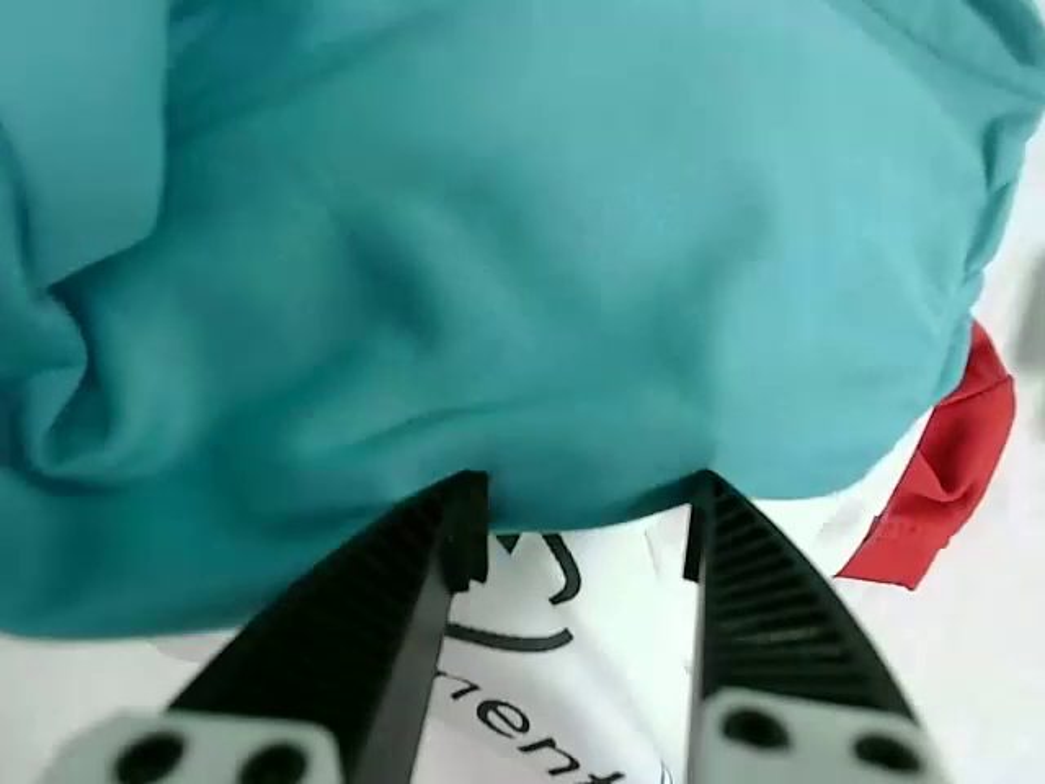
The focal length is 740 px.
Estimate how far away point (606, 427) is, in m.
0.141
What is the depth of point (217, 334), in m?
0.148
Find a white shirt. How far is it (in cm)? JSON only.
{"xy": [573, 652], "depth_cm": 16.0}
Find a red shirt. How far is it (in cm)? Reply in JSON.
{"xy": [938, 474], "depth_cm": 20.4}
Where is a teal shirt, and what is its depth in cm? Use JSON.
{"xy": [490, 245], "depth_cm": 14.2}
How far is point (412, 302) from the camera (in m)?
0.143
